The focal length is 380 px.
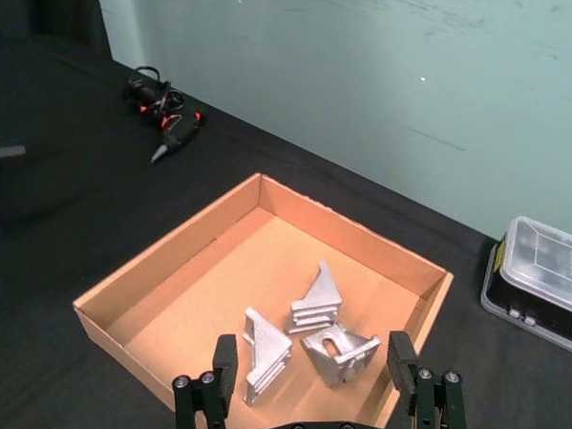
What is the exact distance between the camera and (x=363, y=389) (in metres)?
0.26

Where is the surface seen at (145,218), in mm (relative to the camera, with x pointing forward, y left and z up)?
(365, 137, -4)

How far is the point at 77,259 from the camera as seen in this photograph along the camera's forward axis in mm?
319

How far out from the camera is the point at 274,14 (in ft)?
2.38

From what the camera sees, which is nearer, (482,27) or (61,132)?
(61,132)

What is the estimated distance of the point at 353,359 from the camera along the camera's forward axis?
0.24m

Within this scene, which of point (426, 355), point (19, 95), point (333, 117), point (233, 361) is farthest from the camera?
point (333, 117)

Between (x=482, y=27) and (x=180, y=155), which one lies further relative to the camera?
(x=482, y=27)

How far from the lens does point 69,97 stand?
0.52 meters

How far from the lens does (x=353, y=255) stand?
354 mm

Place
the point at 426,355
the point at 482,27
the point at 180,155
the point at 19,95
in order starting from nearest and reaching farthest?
the point at 426,355 → the point at 180,155 → the point at 19,95 → the point at 482,27

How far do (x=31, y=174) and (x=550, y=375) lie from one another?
20.26 inches

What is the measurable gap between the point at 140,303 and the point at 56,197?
0.16 metres

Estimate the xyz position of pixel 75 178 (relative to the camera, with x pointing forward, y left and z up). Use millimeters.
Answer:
(396, 223, 39)

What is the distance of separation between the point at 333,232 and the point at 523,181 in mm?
436

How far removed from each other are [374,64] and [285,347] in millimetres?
566

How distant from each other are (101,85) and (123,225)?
0.30 metres

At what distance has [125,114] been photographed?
502mm

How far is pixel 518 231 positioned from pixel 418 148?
1.239ft

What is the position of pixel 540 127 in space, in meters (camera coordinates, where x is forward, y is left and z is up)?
(0.558, -0.382, 0.130)

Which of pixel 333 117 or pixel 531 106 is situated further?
pixel 333 117

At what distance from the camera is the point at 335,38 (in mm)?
676

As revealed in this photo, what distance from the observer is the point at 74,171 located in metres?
0.40
